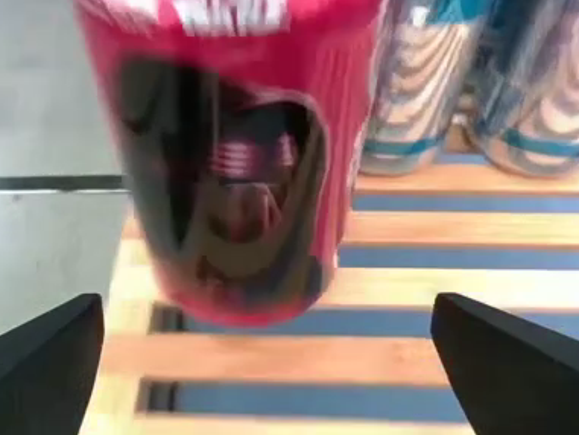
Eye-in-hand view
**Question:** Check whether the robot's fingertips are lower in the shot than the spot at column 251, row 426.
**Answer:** No.

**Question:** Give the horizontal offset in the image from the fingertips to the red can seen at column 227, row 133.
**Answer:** Taken left-right from the claw, the red can seen at column 227, row 133 is located 9 millimeters left.

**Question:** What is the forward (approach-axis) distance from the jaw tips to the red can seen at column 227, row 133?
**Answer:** Along where the gripper points, the separation between its tips and the red can seen at column 227, row 133 is 11 millimeters.

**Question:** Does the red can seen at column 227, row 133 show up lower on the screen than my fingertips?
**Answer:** No.

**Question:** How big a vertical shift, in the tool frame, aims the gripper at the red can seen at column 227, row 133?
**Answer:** In the gripper's frame, the red can seen at column 227, row 133 sits relative to its pointing line, up or down, at 39 millimeters up.

